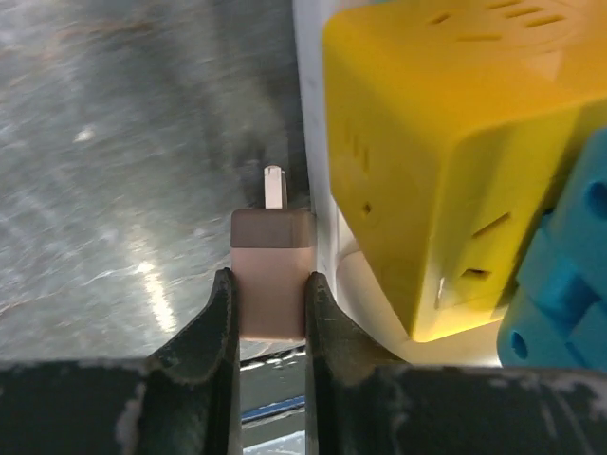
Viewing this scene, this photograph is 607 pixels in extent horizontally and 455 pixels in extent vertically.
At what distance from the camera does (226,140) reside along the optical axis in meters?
0.147

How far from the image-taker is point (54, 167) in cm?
13.2

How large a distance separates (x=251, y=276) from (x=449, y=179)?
79 mm

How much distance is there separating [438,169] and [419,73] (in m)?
0.020

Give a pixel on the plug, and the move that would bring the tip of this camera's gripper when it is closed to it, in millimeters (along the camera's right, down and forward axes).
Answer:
[272,242], offset (0, -14, -18)

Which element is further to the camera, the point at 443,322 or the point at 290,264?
the point at 290,264

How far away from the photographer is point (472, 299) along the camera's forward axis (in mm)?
93

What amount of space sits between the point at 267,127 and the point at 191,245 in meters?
0.062

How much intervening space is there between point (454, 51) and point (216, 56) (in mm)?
76

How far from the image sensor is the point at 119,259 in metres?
0.166

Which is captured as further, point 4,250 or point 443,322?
point 4,250

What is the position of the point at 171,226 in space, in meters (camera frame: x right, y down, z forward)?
(-0.054, -0.001, 0.164)

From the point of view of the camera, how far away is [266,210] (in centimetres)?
13.2

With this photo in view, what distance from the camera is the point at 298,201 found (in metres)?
0.176

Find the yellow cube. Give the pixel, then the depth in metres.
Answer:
(443, 142), 0.065 metres

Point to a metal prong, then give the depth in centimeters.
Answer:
(272, 186), 14.4 centimeters

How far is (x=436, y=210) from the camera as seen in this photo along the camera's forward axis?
73 mm

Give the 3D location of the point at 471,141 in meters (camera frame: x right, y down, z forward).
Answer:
(0.026, -0.013, 0.064)

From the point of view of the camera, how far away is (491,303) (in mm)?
96

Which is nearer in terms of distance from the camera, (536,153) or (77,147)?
(536,153)
